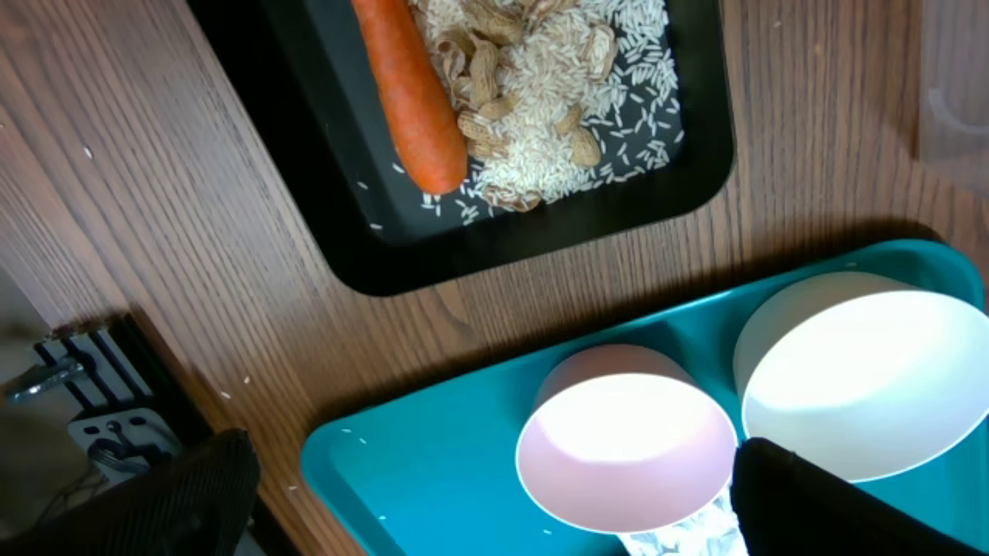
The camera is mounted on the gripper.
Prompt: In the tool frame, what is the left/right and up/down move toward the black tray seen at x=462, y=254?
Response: left: 1.6 centimetres; down: 2.8 centimetres

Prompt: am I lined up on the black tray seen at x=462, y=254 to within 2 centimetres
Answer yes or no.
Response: no

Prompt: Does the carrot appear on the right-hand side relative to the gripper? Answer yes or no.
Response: no

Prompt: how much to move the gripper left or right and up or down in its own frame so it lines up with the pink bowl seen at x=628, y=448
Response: right: 8.6 centimetres; down: 16.9 centimetres

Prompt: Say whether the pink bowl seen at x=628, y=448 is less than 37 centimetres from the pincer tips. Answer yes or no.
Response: yes

